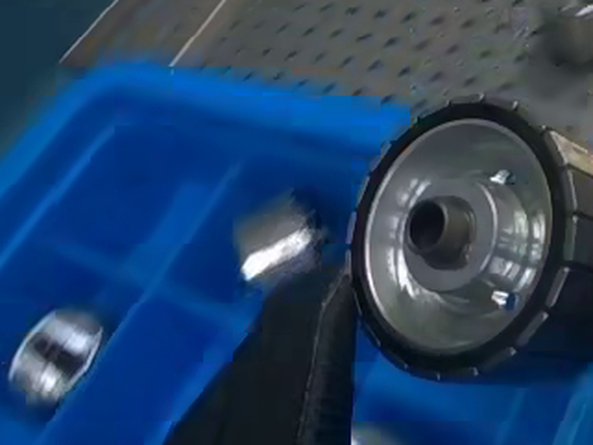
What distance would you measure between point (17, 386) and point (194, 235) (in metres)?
0.077

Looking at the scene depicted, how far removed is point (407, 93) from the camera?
0.294 metres

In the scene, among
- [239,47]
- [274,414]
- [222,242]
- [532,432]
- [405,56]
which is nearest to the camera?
[274,414]

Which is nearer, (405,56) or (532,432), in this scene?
(532,432)

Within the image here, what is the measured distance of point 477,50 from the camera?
290mm

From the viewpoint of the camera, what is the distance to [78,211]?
0.260 meters

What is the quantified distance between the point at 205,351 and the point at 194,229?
3.8 cm

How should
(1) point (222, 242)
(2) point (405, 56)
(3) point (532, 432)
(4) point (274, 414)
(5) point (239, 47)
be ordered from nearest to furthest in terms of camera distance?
(4) point (274, 414), (3) point (532, 432), (1) point (222, 242), (2) point (405, 56), (5) point (239, 47)

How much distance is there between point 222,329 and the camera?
0.227m

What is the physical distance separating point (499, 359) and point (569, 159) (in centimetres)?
2.6

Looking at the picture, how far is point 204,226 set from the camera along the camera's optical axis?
231 millimetres

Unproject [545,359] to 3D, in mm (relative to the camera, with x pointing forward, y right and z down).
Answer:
(85, 30, 17)

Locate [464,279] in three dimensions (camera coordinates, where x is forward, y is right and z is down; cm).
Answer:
(9.0, 2.1, 0.7)

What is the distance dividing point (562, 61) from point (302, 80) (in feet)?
0.383

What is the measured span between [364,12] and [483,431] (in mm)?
221

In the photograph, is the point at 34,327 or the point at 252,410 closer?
the point at 252,410

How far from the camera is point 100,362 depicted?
0.222 meters

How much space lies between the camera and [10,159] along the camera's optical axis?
0.848ft

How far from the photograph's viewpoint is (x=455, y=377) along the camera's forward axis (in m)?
0.088

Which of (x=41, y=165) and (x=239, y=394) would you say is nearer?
(x=239, y=394)

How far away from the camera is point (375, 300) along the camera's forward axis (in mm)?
101

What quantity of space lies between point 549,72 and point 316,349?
0.220 meters

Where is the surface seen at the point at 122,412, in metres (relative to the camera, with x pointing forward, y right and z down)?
(0.225, -0.050, 0.056)
